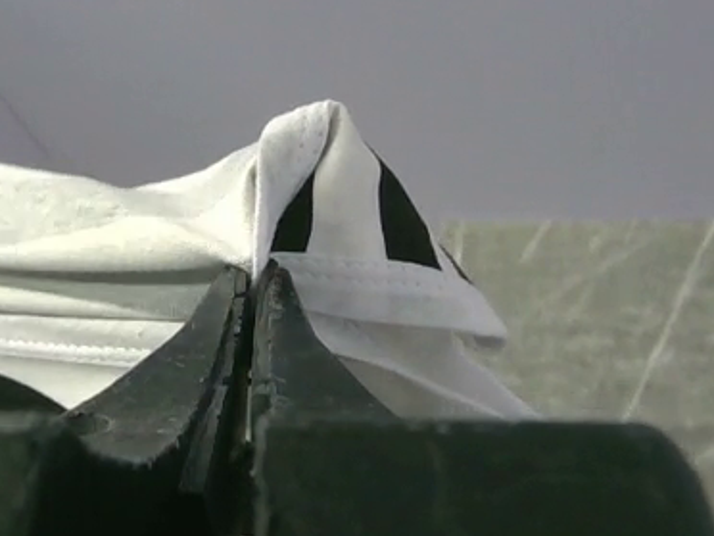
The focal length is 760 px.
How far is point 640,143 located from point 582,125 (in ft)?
0.167

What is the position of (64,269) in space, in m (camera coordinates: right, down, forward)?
(-0.076, 0.001, 0.192)

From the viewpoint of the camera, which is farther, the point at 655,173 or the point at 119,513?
the point at 655,173

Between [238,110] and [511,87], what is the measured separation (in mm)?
305

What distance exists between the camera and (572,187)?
29.41 inches

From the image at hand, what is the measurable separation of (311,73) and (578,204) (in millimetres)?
293

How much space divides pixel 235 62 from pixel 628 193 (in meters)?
0.407

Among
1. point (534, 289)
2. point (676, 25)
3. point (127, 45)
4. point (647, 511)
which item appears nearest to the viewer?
point (647, 511)

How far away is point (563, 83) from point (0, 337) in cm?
55.7

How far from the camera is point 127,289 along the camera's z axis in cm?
18.5

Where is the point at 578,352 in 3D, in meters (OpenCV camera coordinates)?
(0.189, 0.071, 0.680)

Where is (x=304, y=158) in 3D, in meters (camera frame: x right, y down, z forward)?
(-0.012, -0.025, 0.168)

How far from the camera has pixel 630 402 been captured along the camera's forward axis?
63.6 cm

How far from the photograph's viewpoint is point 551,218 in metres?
0.790

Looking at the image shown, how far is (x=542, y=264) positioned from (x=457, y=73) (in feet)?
0.678

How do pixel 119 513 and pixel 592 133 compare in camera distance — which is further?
pixel 592 133

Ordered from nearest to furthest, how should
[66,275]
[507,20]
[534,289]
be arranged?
[66,275]
[507,20]
[534,289]

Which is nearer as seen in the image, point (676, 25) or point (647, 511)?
point (647, 511)

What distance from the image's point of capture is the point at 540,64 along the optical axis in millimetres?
645

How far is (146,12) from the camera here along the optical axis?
744 millimetres

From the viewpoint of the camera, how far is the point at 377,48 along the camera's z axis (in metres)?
0.687

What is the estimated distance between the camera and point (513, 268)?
76.5 centimetres

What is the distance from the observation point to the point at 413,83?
707mm
